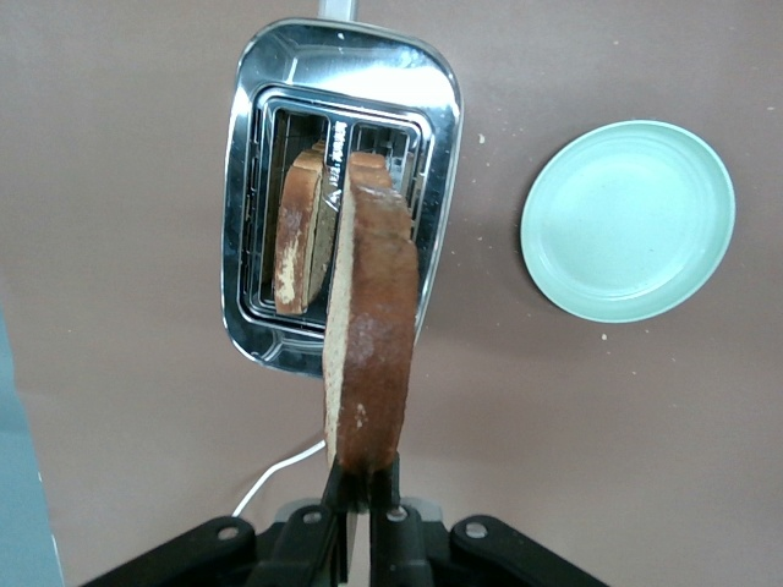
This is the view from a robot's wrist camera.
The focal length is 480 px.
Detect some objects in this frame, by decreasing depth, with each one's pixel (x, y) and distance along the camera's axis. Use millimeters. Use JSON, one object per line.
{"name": "mint green plate", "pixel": [628, 220], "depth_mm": 475}
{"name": "silver toaster", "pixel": [345, 87], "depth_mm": 292}

